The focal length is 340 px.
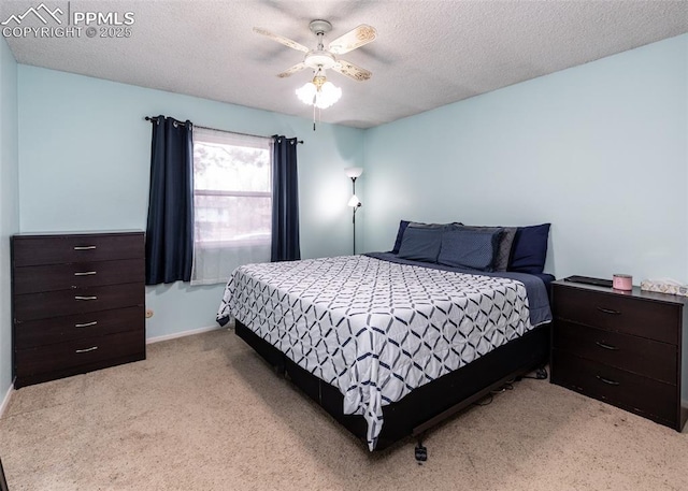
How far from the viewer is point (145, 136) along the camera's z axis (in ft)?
10.8

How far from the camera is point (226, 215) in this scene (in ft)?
12.4

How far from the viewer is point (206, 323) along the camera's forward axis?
3727mm

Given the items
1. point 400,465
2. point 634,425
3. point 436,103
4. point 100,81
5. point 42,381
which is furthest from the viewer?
point 436,103

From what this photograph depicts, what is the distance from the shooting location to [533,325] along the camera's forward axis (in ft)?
8.04

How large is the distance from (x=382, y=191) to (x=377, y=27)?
2622 millimetres

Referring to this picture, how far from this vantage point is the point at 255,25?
7.24 feet

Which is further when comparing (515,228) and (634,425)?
(515,228)

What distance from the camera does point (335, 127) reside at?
4656mm

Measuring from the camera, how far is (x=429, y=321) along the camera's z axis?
1.76m

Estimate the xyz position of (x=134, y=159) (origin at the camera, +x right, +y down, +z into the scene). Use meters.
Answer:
(-1.99, -0.82, 3.26)

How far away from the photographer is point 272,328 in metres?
2.32

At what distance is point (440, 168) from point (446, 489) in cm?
320

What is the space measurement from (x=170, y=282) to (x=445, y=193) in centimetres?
310

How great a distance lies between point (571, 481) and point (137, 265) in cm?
323

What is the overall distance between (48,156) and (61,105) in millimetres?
447

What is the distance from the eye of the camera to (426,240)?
3477mm

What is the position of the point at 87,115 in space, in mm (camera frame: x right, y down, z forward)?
(-2261, -1147, 3018)

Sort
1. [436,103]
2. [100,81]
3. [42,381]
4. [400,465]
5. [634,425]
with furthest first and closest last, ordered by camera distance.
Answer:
[436,103] → [100,81] → [42,381] → [634,425] → [400,465]

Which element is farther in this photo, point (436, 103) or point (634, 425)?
point (436, 103)

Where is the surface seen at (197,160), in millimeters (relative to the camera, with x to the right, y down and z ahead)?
(-1532, -887, 3572)

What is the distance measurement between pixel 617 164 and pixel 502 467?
2.33m

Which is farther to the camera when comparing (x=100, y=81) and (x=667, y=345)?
(x=100, y=81)
